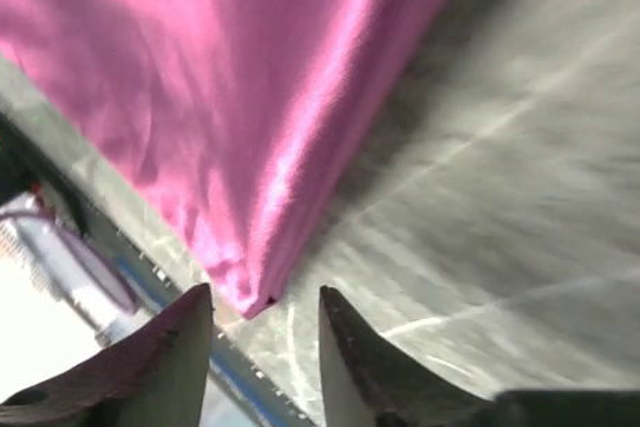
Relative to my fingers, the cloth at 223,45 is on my left.
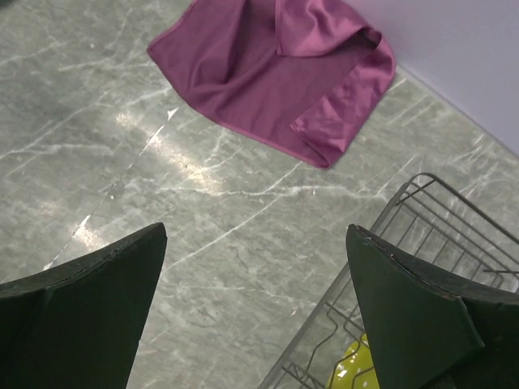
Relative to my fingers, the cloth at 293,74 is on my right.
